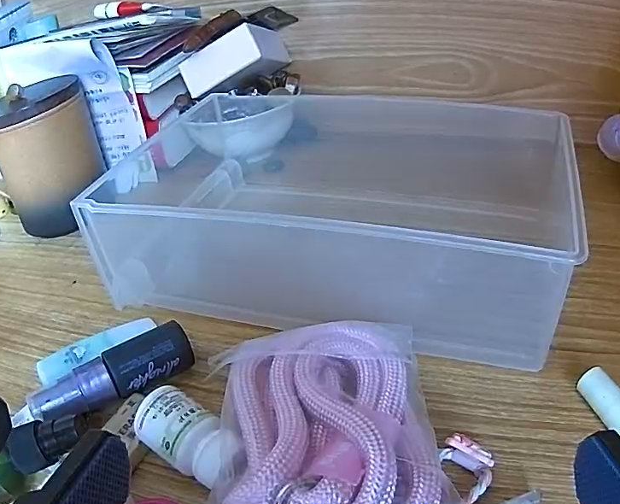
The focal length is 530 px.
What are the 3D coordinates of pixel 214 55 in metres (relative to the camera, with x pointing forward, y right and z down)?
(0.409, -0.079, -0.161)

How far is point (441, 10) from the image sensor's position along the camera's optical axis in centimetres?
40.1

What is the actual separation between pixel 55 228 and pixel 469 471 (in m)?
0.354

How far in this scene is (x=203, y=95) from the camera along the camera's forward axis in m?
0.430

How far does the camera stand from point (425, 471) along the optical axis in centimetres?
16.4

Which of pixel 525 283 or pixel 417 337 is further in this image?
pixel 417 337

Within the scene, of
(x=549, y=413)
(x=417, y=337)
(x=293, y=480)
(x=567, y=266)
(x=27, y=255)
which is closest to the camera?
(x=293, y=480)

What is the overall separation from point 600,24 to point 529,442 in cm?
34.5

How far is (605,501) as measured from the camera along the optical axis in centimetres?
8.2

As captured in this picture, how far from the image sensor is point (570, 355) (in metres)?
0.238

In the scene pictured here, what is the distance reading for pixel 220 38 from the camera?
0.403 m

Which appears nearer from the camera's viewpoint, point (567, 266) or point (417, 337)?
point (567, 266)

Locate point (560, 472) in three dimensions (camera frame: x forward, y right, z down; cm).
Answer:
(18.7, 10.3, 9.0)

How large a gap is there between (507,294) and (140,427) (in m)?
0.165

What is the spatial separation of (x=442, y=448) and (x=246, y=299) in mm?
125

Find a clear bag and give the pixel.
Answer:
(328, 449)

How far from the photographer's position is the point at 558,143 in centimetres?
29.4

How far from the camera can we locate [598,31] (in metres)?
0.363
